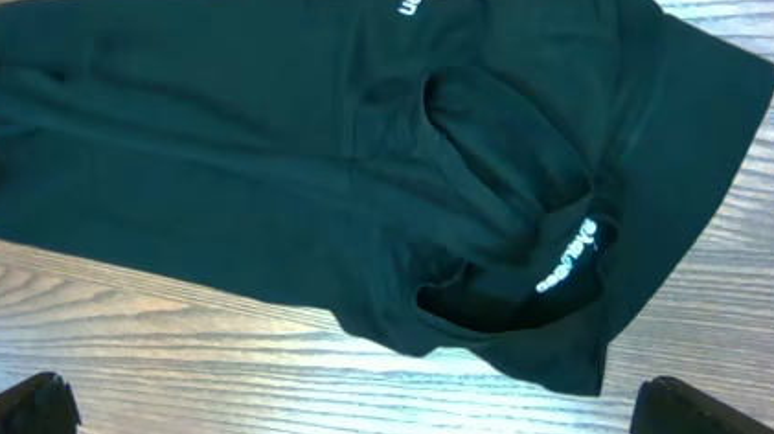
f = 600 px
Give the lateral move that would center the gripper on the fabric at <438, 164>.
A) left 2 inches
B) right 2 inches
B) right 2 inches
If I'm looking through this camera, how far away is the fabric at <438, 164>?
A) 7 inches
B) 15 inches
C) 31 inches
B) 15 inches
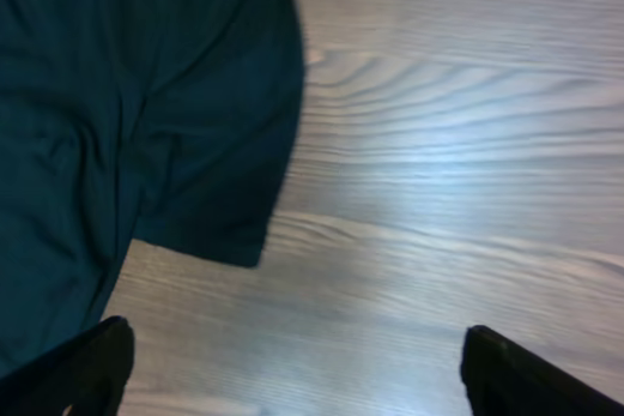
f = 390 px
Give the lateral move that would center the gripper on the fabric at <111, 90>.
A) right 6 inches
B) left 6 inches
B) left 6 inches
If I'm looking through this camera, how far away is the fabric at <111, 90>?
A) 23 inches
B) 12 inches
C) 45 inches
B) 12 inches
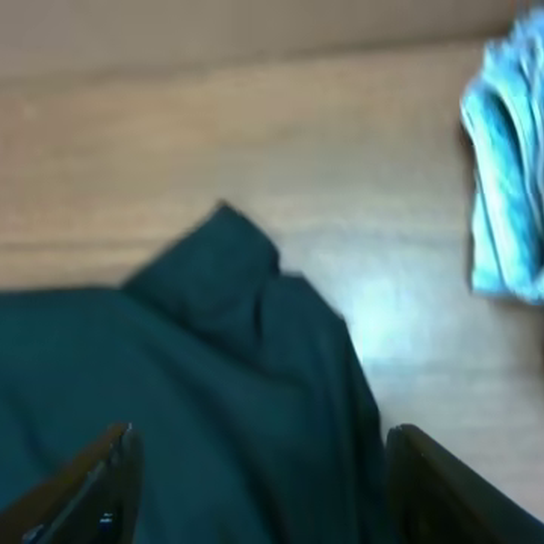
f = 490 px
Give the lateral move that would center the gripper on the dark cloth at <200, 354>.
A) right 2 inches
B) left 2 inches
B) left 2 inches
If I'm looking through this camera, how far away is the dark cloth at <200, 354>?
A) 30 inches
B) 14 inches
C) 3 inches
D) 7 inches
B) 14 inches
